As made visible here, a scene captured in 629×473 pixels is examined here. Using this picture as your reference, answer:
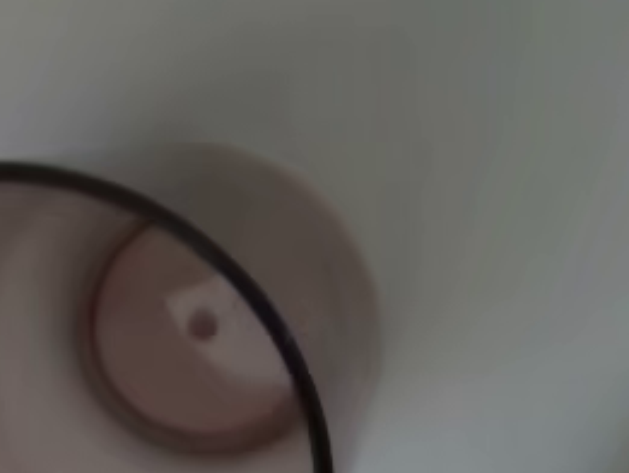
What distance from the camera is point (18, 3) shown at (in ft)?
0.862

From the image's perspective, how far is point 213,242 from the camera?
159mm

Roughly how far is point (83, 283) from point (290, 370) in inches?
4.50

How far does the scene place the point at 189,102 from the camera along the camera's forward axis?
10.26 inches

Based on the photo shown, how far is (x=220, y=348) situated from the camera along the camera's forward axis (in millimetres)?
264

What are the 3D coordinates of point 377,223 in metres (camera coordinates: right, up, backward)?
(0.011, 0.002, -0.259)

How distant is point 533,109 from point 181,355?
0.076m

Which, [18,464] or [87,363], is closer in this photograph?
[18,464]

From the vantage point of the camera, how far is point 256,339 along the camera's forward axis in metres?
0.264

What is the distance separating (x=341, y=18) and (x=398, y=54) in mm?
12

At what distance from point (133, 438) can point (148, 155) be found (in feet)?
0.167

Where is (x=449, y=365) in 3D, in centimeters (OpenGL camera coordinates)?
(2.4, -2.3, -26.0)

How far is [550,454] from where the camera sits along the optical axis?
0.260 metres

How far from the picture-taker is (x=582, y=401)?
258mm

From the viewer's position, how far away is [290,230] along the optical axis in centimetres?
25.2

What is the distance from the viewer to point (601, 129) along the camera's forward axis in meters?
0.252

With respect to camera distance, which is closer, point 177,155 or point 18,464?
point 18,464

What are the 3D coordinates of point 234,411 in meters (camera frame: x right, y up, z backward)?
(-0.014, -0.031, -0.266)

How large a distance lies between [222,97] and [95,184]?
0.328ft

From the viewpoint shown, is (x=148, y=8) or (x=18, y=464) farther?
(x=148, y=8)

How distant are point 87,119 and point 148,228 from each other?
0.85 inches
